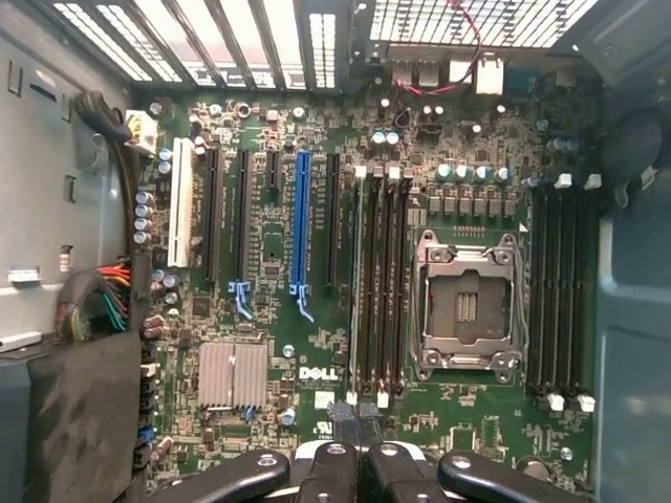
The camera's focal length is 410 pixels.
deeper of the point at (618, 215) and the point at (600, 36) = the point at (618, 215)
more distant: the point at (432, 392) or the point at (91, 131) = the point at (432, 392)
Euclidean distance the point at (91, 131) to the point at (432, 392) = 275 mm
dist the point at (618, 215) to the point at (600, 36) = 115 mm
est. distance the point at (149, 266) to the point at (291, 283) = 99 mm
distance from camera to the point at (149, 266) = 281 mm
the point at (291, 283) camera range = 279 mm
